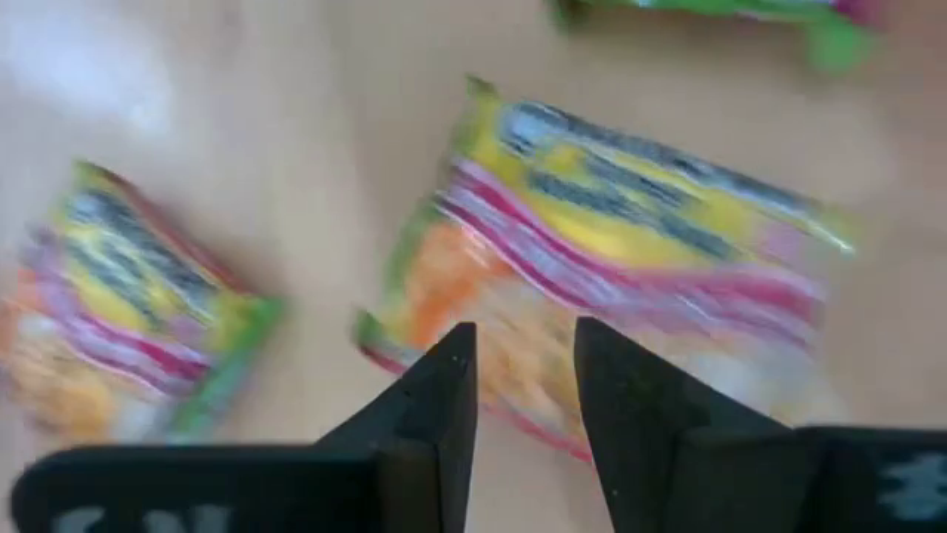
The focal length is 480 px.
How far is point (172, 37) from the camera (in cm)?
27.3
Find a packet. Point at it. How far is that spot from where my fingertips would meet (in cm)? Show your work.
Where the fingertips would meet: pixel (519, 347), depth ≈ 10.9 cm
Packet: pixel (136, 326), depth ≈ 19.6 cm
Ahead = object depth − fingertip depth = 19.6 − 10.9 = 8.7 cm
Right of the fingertips ≈ -14.9 cm
Down from the fingertips ≈ 0.7 cm
Distance = √(ahead² + right² + down²) = √(8.7² + (-14.9)² + 0.7²) = 17.3 cm
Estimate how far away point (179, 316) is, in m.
0.189
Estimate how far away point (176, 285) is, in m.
0.193
